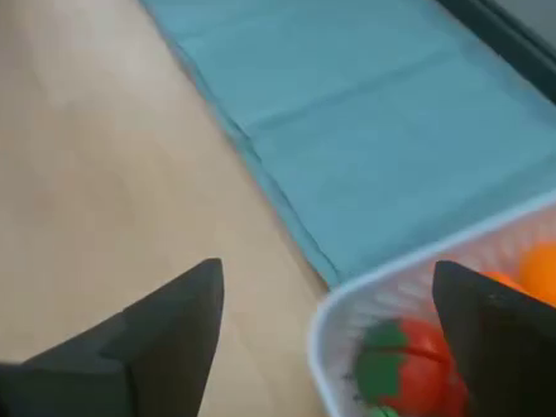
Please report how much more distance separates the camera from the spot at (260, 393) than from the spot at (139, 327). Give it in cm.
14.5cm
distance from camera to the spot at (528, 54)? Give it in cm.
31.6cm
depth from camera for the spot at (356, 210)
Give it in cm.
26.5cm
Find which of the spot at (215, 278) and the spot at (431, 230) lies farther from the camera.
the spot at (431, 230)
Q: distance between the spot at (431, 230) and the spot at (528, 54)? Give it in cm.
17.9cm
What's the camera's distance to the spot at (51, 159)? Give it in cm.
28.8cm
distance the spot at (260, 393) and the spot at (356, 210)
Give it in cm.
12.4cm
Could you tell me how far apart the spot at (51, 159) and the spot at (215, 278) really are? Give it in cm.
24.4cm
